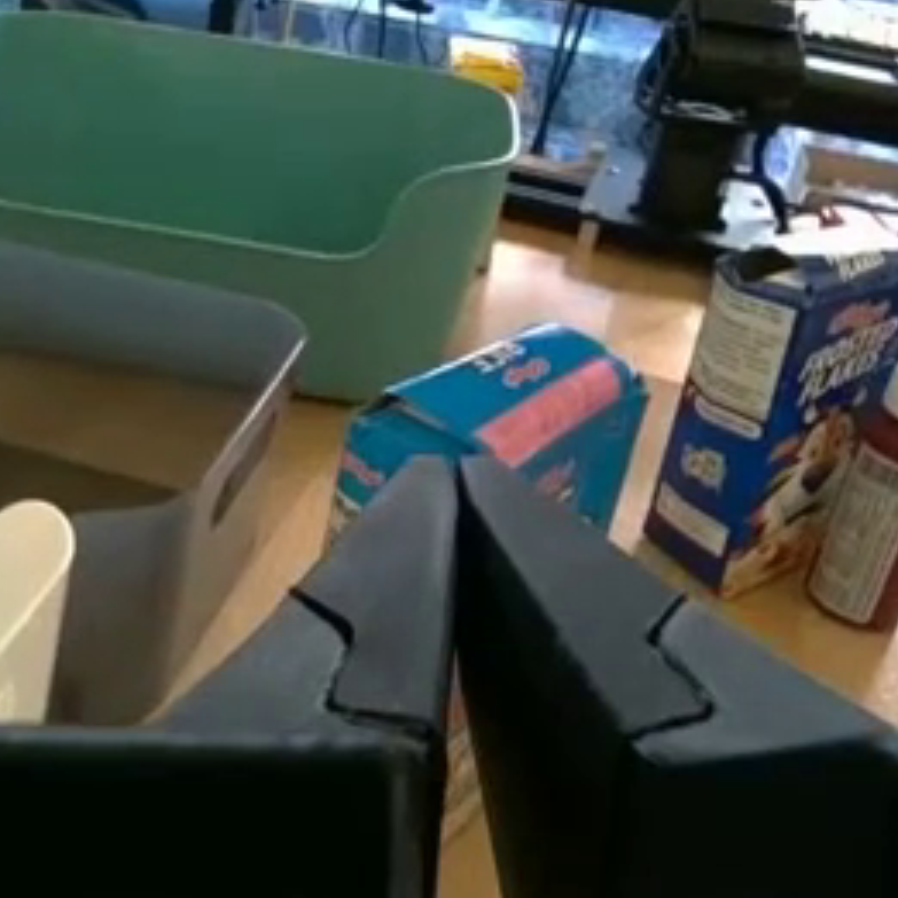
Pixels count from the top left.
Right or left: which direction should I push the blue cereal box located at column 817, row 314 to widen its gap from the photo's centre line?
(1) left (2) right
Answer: (2)
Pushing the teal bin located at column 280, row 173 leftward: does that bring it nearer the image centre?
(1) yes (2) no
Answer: (2)
